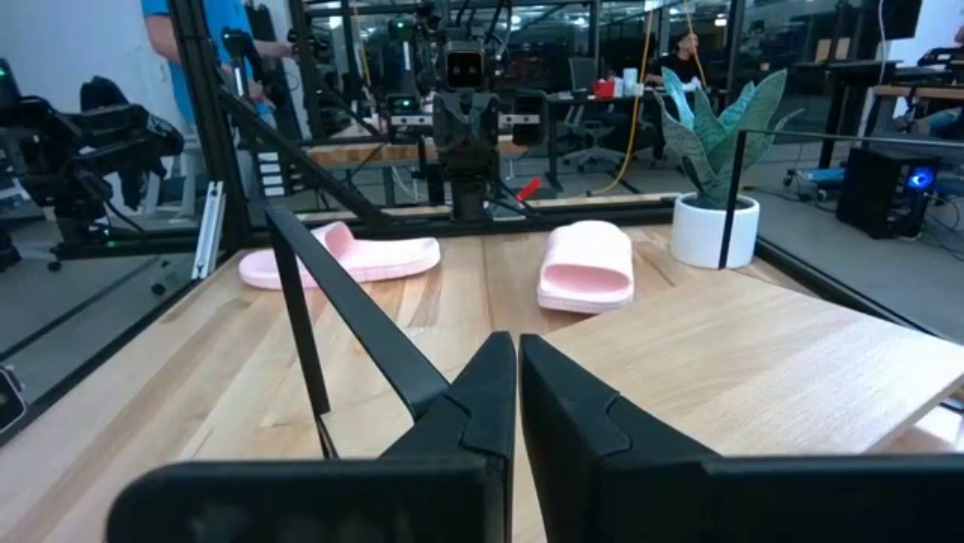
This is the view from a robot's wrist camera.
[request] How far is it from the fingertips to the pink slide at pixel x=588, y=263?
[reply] 41.6 centimeters
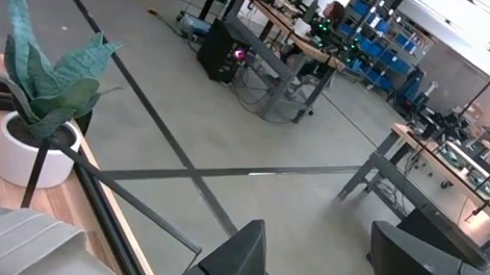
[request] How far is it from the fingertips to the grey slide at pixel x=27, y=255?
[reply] 35.1 centimeters
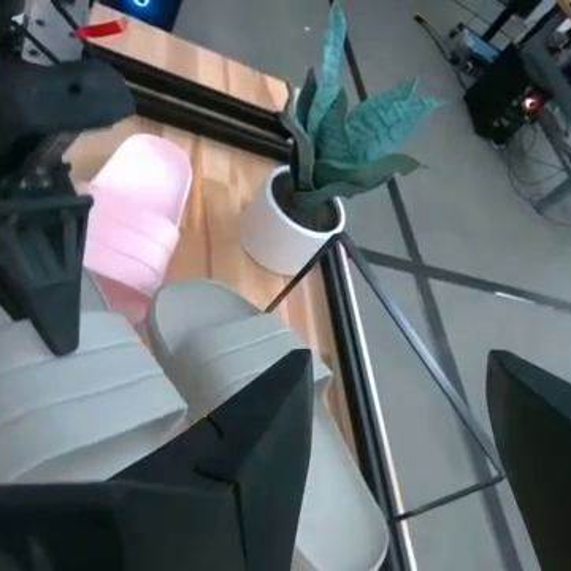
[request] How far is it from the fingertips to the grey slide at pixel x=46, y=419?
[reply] 20.9 centimeters
